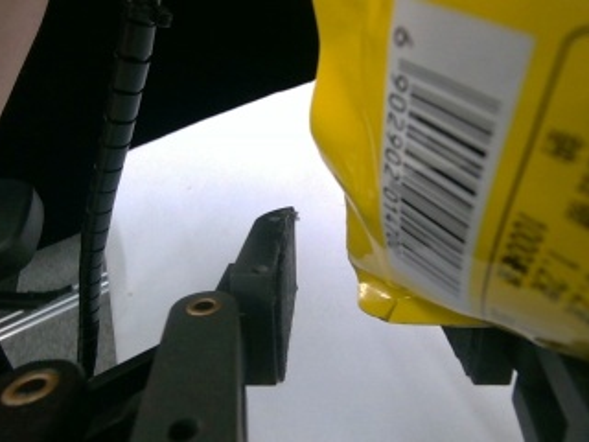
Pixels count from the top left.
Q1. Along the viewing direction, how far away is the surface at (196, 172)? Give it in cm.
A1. Measured from the camera, the surface at (196, 172) is 33.3 cm away.

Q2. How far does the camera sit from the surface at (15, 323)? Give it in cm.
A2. The depth of the surface at (15, 323) is 117.2 cm.

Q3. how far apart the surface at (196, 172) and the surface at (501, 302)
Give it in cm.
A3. A string stretched from the surface at (196, 172) to the surface at (501, 302) would measure 30.1 cm.

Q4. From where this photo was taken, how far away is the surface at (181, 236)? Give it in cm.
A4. From the viewpoint of this photo, the surface at (181, 236) is 28.4 cm away.

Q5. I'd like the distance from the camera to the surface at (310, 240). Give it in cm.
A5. The surface at (310, 240) is at a depth of 25.3 cm.

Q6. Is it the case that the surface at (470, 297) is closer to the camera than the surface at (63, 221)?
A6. Yes.

